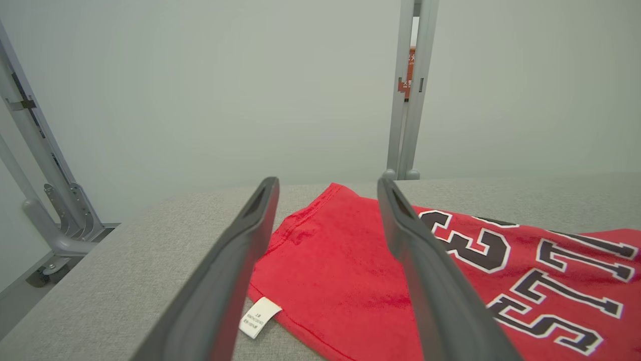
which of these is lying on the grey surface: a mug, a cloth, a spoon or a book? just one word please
cloth
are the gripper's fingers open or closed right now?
open, with a gap between them
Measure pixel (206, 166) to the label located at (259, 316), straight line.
24.0 inches
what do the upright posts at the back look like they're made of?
they seem to be made of metal.
